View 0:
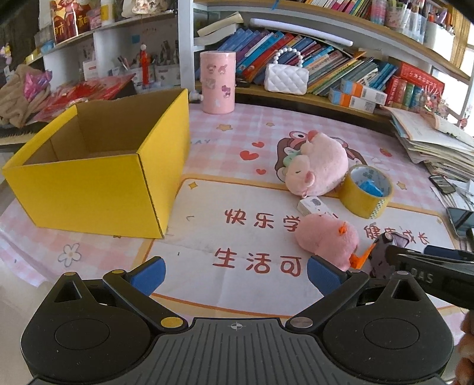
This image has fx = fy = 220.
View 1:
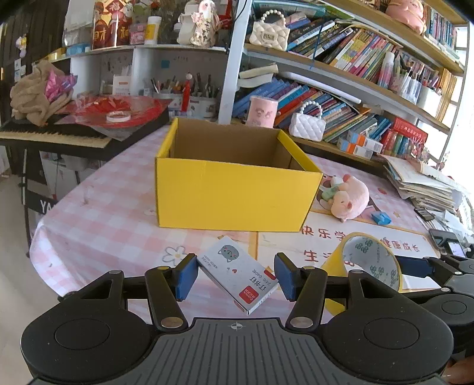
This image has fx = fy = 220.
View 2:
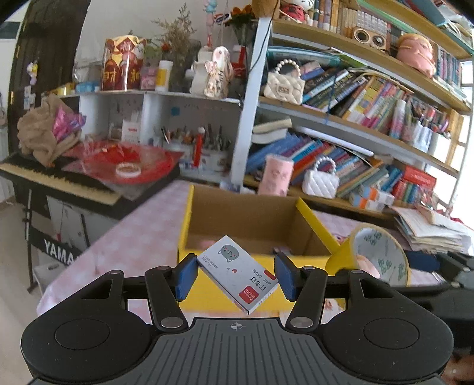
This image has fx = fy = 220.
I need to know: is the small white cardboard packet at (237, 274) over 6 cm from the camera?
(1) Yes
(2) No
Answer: (1)
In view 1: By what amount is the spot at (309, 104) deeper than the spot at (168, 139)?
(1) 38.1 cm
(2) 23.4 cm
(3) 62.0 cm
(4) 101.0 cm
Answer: (1)
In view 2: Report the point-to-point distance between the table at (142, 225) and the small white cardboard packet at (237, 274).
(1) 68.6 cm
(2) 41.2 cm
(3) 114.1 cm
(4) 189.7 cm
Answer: (2)
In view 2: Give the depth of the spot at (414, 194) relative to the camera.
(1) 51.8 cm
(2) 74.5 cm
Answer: (2)
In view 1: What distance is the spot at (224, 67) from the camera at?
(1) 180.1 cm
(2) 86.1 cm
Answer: (2)
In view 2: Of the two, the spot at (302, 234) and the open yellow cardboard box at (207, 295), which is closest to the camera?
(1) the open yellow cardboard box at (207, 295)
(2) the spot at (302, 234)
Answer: (1)
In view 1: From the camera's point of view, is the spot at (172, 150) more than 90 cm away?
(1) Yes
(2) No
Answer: (2)
